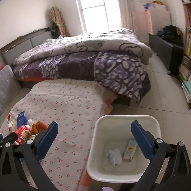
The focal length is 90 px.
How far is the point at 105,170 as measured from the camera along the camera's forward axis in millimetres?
310

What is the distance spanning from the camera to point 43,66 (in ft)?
2.100

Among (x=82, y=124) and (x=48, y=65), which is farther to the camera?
(x=48, y=65)

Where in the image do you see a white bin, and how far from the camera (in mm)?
(127, 117), 298 mm

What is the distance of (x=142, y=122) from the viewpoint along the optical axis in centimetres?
29.2

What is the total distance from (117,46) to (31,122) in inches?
23.79

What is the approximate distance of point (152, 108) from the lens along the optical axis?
58.9 cm

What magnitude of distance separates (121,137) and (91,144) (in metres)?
0.201

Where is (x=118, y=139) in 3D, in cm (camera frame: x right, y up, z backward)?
(11.5, -22.3, -40.8)

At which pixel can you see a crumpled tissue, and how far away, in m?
(114, 156), 0.351 m

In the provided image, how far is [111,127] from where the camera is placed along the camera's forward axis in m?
0.337

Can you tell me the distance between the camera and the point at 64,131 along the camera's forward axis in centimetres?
29.2

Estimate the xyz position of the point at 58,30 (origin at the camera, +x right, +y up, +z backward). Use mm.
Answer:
(-998, 1798, -1849)

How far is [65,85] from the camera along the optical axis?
485 millimetres

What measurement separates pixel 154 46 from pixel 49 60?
5.809 feet

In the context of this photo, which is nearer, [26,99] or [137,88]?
[137,88]

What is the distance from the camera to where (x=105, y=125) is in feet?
1.070

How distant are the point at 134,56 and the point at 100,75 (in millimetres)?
233

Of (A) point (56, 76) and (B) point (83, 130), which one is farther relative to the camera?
(A) point (56, 76)

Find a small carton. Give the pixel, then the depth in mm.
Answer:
(130, 150), 361 mm
